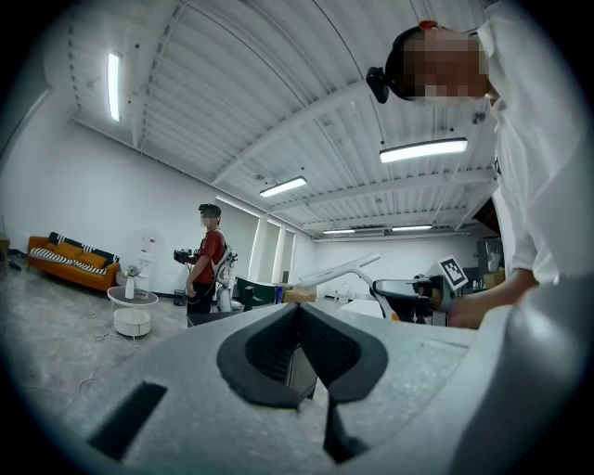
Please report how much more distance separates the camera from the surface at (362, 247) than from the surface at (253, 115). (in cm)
345 cm

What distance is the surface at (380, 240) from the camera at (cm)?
474 cm

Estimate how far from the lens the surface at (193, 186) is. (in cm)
284 cm

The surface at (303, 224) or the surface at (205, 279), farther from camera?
the surface at (303, 224)

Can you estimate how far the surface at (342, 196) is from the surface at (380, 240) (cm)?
286 cm

